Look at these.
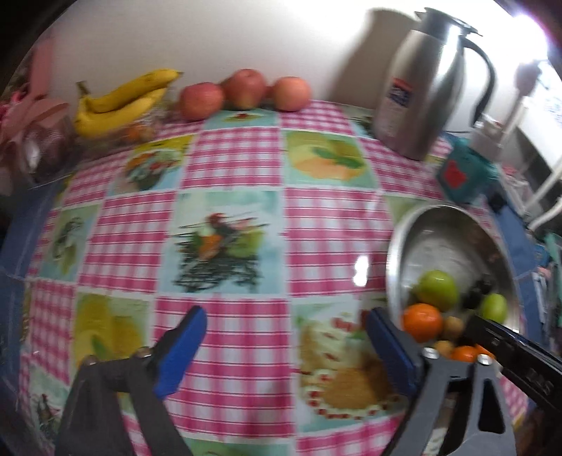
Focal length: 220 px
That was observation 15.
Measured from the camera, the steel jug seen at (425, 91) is 8 inches away.
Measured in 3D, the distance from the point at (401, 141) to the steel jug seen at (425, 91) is 4 inches.
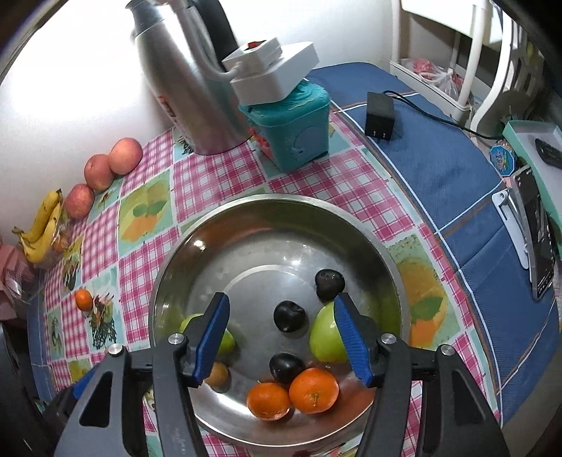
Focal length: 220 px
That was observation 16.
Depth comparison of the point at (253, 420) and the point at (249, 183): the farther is the point at (249, 183).
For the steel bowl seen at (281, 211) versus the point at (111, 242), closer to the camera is the steel bowl seen at (281, 211).
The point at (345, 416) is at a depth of 5 inches.
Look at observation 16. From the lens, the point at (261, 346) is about 7 inches away.
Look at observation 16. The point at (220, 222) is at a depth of 8 inches.
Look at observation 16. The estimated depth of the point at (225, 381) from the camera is 7 inches.
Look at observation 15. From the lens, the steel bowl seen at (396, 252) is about 7 inches away.
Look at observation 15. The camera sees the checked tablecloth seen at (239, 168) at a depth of 10 inches.
